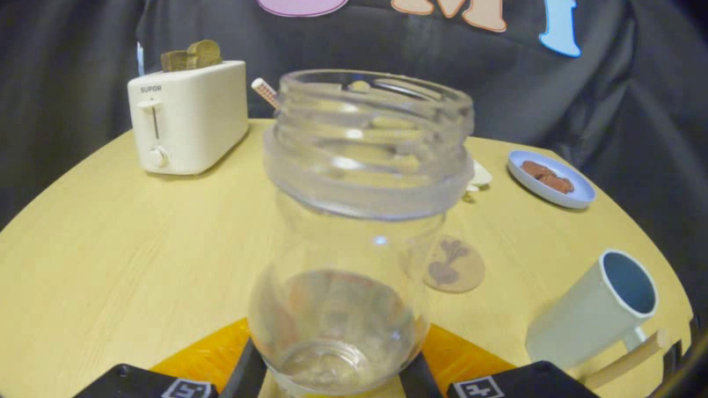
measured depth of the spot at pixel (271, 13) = 0.585 m
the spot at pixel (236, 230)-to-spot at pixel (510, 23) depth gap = 0.325 m
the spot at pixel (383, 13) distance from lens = 0.603 m
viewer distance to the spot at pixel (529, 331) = 0.195 m
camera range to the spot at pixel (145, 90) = 0.261 m
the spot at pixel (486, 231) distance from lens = 0.325 m
